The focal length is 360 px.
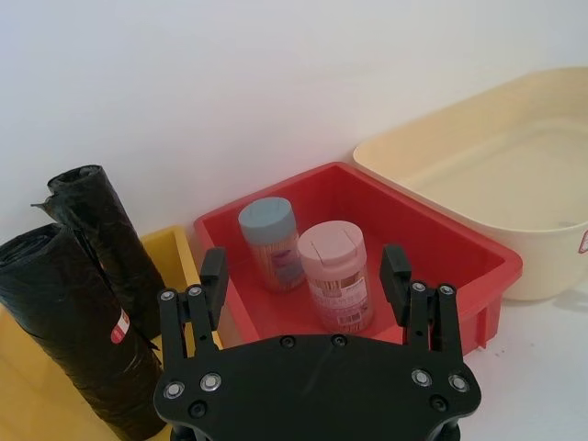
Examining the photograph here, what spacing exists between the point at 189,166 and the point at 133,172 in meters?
0.053

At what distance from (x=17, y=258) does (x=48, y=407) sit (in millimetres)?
195

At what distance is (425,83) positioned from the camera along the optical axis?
1.489 feet

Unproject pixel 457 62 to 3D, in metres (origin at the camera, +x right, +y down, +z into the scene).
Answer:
(0.213, -0.208, 0.466)

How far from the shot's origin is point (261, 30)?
1.119 feet

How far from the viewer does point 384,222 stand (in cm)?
37.0

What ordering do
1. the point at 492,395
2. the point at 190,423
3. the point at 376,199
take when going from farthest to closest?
the point at 376,199 → the point at 492,395 → the point at 190,423

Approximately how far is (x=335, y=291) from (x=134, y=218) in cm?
21.2

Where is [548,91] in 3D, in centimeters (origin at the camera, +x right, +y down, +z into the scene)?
(37.2, -18.9, 52.0)

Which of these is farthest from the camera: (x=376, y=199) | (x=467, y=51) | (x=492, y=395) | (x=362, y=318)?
(x=467, y=51)

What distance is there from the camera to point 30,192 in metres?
0.314

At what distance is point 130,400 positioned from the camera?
24.2 cm

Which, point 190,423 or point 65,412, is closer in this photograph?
point 190,423

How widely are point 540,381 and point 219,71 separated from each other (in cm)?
35.7

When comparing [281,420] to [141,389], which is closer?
[281,420]

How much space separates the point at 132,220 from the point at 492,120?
0.499m

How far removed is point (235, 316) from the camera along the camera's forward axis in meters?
0.252

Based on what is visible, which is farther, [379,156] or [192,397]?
[379,156]

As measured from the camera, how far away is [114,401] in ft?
0.779

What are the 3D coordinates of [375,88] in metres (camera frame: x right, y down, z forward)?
(0.096, -0.156, 0.422)

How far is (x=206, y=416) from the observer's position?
3.72 inches

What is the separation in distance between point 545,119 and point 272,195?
0.436m

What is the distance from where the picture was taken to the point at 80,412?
0.295m
